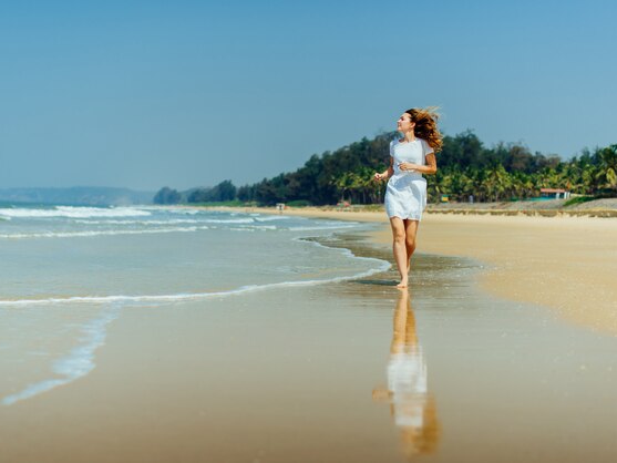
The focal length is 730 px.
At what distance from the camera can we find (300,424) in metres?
3.09

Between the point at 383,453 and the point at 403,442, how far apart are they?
158 millimetres

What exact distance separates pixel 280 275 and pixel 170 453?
7.42 m

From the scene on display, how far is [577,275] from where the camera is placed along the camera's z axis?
9811 millimetres

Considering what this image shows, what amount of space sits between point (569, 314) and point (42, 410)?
185 inches

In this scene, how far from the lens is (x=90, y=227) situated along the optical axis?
31296 mm

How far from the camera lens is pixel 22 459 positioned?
2655mm

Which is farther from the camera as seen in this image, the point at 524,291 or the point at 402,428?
the point at 524,291

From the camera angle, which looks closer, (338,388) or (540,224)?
(338,388)

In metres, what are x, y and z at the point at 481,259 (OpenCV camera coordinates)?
(3.08, 0.50, 13.03)

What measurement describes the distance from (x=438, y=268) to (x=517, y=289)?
10.1 feet

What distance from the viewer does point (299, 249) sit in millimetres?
16109

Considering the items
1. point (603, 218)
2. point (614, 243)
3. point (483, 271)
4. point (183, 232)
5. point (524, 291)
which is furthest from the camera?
point (603, 218)

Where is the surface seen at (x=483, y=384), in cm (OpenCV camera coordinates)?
(91, 80, 381)

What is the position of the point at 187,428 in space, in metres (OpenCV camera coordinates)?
(-0.51, 0.82, 3.03)

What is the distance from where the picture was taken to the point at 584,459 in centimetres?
272

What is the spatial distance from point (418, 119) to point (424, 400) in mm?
5091

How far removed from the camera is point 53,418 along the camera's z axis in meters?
3.16

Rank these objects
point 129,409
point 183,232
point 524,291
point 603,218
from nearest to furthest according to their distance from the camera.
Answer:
point 129,409 < point 524,291 < point 183,232 < point 603,218

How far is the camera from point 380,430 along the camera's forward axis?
3015mm

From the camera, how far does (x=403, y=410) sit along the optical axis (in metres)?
3.32

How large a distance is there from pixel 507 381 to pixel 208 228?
2872 centimetres

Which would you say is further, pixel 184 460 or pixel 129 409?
pixel 129 409
